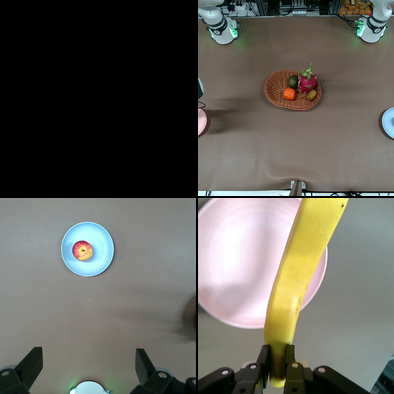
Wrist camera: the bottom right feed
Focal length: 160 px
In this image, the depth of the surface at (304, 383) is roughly nine centimetres.
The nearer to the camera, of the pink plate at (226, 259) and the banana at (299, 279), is the banana.
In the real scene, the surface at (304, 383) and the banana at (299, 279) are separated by seven centimetres, point to point.
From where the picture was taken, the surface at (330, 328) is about thirty-seven centimetres away.
